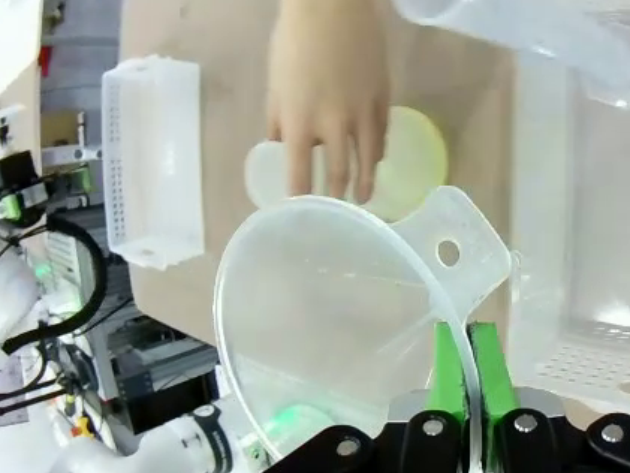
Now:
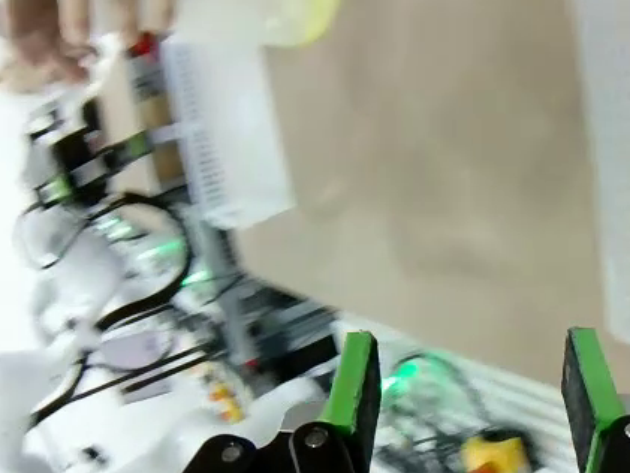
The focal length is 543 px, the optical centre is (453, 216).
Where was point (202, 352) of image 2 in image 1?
[64, 384]
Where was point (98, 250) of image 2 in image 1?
[18, 271]
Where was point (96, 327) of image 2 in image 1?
[2, 347]
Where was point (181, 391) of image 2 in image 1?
[39, 422]
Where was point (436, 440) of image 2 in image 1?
out of view
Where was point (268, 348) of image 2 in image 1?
[130, 387]
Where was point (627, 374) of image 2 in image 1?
hidden
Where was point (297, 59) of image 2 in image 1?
[231, 117]
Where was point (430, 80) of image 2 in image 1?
hidden
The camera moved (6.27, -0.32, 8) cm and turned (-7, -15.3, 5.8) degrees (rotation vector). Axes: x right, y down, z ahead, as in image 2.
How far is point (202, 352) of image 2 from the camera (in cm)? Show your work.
In image 1: (64, 384)
Lens distortion: too large to triangulate
Depth ≈ 203.1 cm
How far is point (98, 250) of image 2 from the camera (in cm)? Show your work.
In image 1: (18, 271)
Lens distortion: too large to triangulate
Depth ≈ 62.6 cm
